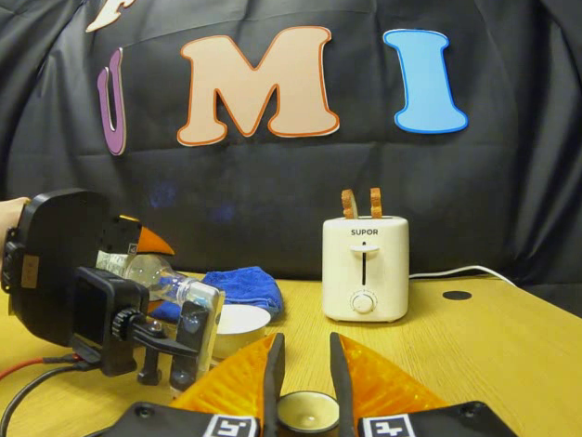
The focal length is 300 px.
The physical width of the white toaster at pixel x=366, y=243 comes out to 126 millimetres.
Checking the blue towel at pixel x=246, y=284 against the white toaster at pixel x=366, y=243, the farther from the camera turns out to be the blue towel.
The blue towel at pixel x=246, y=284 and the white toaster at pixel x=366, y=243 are 239 millimetres apart.
